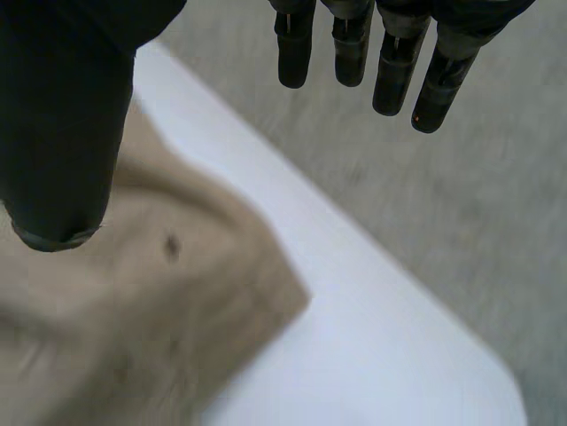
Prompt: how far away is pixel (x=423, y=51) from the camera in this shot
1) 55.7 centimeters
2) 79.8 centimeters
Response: 1

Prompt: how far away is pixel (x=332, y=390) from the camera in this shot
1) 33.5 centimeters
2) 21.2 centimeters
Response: 1

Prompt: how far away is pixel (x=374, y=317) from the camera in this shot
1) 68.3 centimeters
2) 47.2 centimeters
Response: 2

